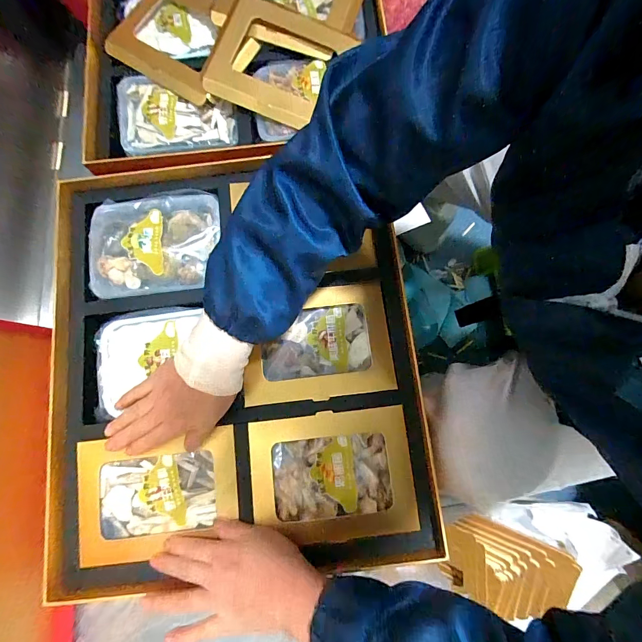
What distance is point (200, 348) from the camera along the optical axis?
0.332 m

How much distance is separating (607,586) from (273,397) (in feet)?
2.137

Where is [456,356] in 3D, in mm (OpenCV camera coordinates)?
(330, 86, 848)

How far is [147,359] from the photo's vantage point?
40.9cm

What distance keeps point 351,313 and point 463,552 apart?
1.798ft

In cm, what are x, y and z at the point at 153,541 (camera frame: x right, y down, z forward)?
(-18.6, 24.4, 38.6)

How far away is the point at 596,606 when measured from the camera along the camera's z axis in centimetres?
57.3

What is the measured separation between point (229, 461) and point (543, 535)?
0.554 meters

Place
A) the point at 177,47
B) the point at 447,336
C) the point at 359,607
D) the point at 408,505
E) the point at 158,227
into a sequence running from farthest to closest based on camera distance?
1. the point at 447,336
2. the point at 177,47
3. the point at 158,227
4. the point at 408,505
5. the point at 359,607

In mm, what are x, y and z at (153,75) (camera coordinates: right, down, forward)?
(-233, -342, 485)

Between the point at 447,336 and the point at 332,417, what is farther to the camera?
the point at 447,336

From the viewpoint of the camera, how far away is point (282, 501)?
14.89 inches

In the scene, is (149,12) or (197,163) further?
(149,12)

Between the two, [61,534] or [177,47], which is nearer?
[61,534]

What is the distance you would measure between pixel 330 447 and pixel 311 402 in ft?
0.175

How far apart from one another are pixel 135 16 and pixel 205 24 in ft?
0.375

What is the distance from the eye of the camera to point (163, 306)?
430mm

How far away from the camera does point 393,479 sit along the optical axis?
0.380 metres

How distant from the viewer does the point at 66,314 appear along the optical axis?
0.418 m

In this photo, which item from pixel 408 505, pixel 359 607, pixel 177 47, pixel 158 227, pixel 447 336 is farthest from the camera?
pixel 447 336

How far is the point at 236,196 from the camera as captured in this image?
0.451m

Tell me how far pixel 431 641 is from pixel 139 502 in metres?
0.315

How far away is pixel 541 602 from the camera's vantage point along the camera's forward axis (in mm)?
613
